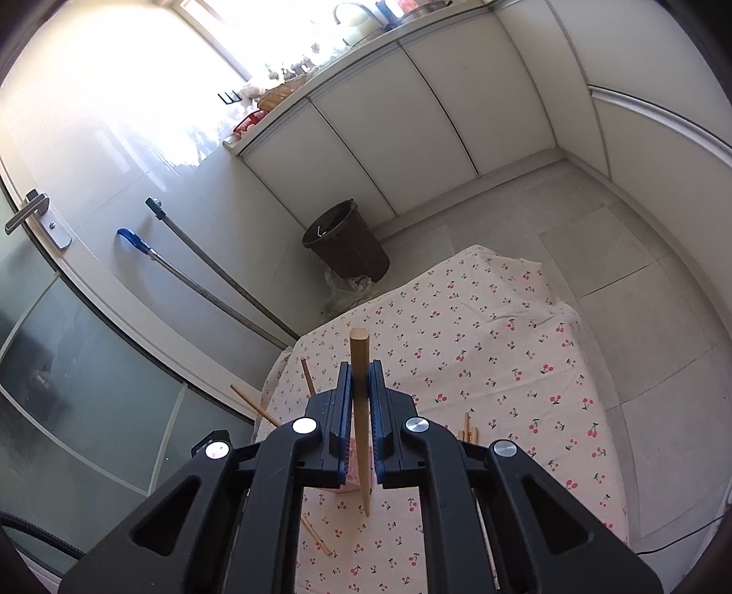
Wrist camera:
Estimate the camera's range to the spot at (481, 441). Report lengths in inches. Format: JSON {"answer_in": 11.4}
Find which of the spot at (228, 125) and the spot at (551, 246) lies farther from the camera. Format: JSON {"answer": "spot at (228, 125)"}
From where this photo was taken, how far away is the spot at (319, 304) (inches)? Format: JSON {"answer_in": 46.1}
